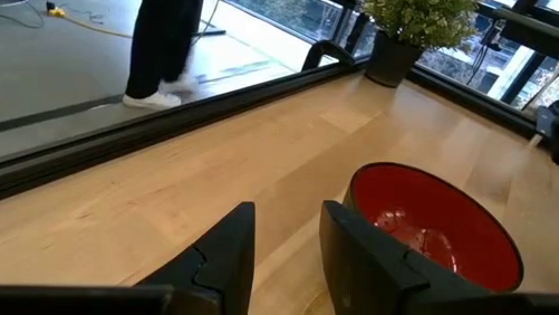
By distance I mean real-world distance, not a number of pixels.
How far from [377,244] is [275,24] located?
3.678m

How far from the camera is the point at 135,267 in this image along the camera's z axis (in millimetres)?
227

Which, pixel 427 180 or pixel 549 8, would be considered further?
pixel 549 8

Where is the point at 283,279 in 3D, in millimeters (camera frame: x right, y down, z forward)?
(3, 86, 256)

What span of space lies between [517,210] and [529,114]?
0.380 m

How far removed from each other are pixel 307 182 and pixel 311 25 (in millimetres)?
3343

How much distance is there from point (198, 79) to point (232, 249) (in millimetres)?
2328

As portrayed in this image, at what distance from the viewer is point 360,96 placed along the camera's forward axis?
1.938ft

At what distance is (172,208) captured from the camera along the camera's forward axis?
0.276 metres

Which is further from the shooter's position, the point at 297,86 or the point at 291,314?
the point at 297,86

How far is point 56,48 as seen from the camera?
6.633ft

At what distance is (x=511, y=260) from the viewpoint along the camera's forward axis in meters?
0.244

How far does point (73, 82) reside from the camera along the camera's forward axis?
1.813 metres

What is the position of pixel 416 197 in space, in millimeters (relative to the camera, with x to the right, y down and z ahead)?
(108, 31, 292)

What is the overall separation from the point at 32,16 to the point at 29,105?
3.607 ft

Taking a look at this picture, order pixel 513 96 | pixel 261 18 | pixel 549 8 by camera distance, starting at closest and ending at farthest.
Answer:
1. pixel 549 8
2. pixel 513 96
3. pixel 261 18

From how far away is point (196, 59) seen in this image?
2.534 metres

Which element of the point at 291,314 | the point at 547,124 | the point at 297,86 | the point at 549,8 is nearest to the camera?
the point at 291,314

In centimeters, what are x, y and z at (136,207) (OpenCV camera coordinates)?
(-10.8, 3.7, 26.6)

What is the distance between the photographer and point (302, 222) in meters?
0.310

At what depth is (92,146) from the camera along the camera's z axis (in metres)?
0.278

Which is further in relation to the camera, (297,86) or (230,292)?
(297,86)

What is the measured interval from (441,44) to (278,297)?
48.6cm
